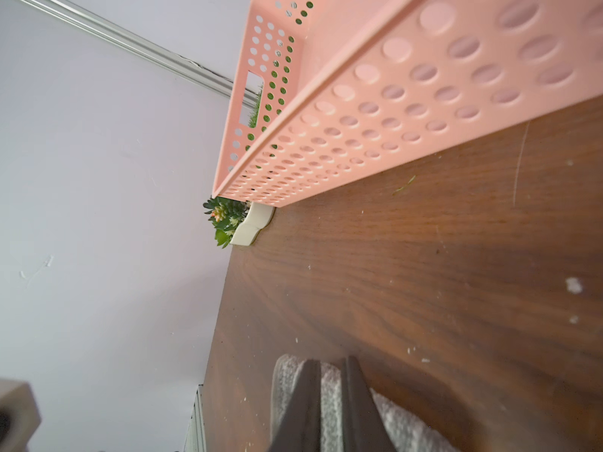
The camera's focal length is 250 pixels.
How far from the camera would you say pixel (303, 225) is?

Somewhere near 287 millimetres.

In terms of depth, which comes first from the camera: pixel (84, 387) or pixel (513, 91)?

Pixel (513, 91) is nearer the lens.

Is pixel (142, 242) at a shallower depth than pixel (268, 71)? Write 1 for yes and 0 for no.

0

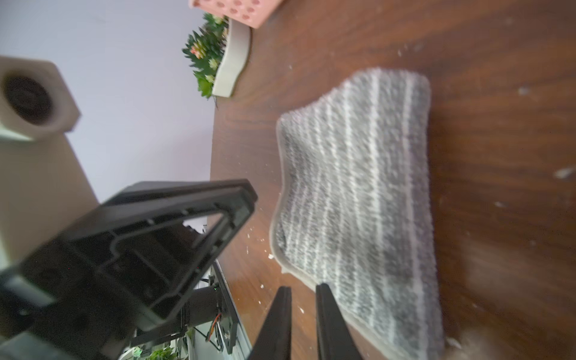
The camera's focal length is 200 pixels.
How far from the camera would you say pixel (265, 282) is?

Somewhere near 260 millimetres.

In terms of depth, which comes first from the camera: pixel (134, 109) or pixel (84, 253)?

Pixel (84, 253) is nearer the lens.

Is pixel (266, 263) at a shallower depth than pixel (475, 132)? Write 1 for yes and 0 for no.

0

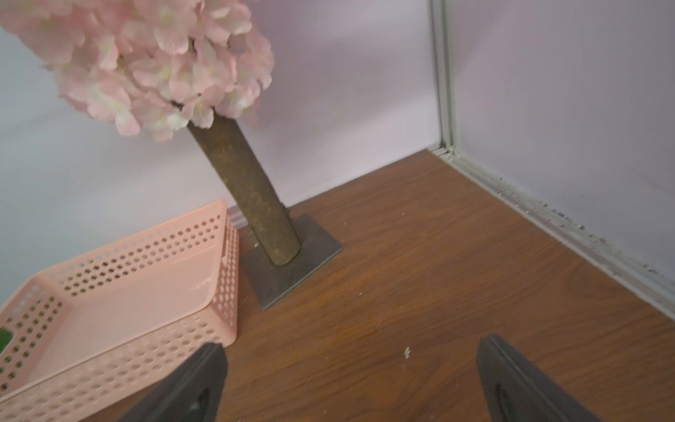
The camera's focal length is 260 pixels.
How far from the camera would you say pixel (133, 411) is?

Somewhere near 65 millimetres.

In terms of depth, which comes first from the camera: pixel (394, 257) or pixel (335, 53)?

Pixel (394, 257) is nearer the lens.

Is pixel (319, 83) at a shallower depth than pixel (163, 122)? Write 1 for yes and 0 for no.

0

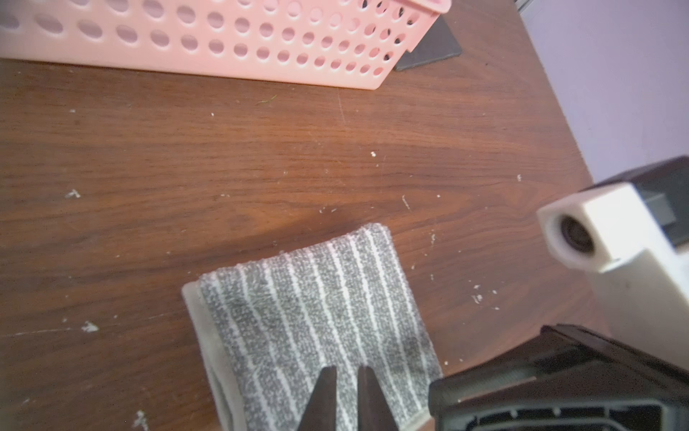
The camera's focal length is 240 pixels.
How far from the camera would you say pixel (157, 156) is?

Somewhere near 145 millimetres.

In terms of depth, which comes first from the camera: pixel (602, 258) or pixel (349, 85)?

Pixel (602, 258) is nearer the lens.

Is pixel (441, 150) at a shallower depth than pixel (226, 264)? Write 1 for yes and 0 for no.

0

